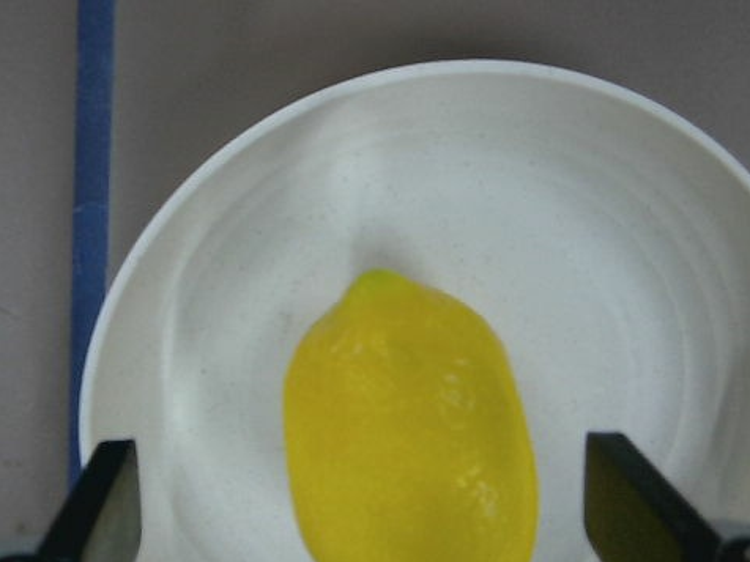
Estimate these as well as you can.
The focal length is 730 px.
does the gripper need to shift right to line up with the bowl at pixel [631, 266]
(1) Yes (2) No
(1)
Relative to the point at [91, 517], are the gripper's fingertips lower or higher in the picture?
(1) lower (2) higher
(2)
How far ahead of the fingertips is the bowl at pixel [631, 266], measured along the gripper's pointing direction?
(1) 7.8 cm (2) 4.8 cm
(2)
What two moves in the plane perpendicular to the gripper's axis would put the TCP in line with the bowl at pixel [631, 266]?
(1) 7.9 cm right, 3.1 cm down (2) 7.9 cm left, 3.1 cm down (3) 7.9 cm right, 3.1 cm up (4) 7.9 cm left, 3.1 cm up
(3)
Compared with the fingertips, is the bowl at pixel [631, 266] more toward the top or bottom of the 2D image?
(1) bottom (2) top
(2)
